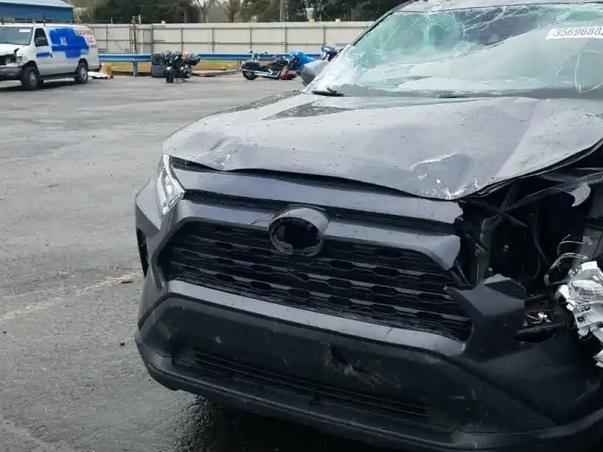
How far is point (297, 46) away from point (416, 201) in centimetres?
3972

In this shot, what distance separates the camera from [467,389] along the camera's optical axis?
2222 millimetres

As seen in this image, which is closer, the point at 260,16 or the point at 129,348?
the point at 129,348

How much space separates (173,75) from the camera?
94.6ft

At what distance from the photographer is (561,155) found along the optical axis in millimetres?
2409

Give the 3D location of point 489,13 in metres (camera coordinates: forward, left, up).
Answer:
(4.16, -1.07, 1.21)

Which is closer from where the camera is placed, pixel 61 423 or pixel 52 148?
pixel 61 423

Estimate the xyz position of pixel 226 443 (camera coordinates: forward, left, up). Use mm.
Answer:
(3228, 307, -903)

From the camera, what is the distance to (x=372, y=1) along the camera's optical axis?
5374 cm

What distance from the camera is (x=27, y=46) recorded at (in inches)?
955

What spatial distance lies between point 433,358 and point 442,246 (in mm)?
330

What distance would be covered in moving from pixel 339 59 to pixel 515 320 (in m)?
2.55

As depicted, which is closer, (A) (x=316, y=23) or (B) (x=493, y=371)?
(B) (x=493, y=371)

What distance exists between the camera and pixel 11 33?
24.6 metres

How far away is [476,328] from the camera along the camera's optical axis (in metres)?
2.18

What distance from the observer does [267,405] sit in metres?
2.61

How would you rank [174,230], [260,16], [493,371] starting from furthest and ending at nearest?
[260,16] → [174,230] → [493,371]

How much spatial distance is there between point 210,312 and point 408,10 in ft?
9.08

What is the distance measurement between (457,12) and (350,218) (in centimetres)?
243

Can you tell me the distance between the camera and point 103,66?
36.6 m

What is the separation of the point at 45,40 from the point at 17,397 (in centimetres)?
2345

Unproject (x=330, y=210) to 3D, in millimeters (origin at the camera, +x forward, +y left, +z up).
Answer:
(2388, -93, 49)

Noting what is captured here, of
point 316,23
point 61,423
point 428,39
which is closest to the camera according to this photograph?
point 61,423
